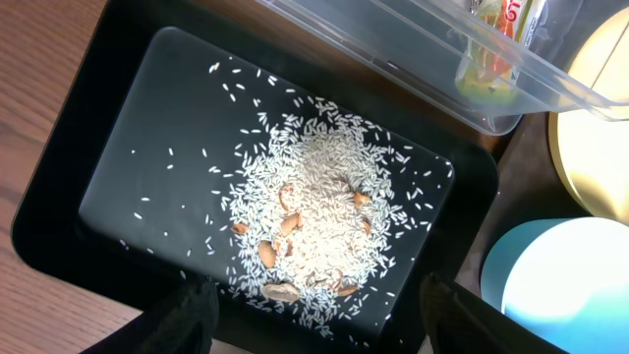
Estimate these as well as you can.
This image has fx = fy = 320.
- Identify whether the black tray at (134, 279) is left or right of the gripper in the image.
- left
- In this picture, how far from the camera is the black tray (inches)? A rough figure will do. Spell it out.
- nine inches
